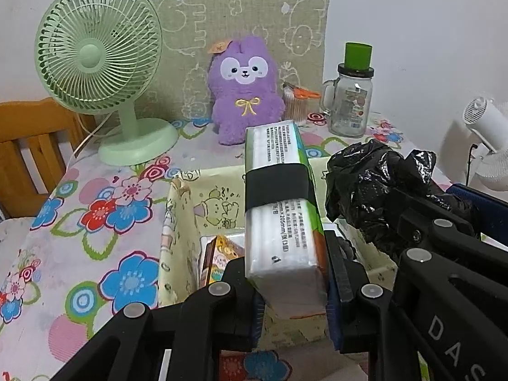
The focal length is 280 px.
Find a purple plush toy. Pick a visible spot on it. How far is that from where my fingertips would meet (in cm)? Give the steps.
Where the fingertips would meet: at (291, 236), depth ≈ 13.1 cm
Purple plush toy: at (242, 74), depth ≈ 49.4 cm
Ahead = object depth - fingertip depth = 49.4 - 13.1 = 36.3 cm
Right of the fingertips ≈ -9.1 cm
Down from the fingertips ≈ -19.9 cm
Distance = √(ahead² + right² + down²) = √(36.3² + (-9.1)² + (-19.9)²) = 42.4 cm
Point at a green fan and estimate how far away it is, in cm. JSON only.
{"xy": [100, 35], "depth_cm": 28.8}
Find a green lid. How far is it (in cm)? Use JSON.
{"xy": [356, 51], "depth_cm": 47.9}
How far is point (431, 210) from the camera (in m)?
0.100
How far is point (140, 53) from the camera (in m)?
0.339
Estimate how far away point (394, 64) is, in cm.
65.0
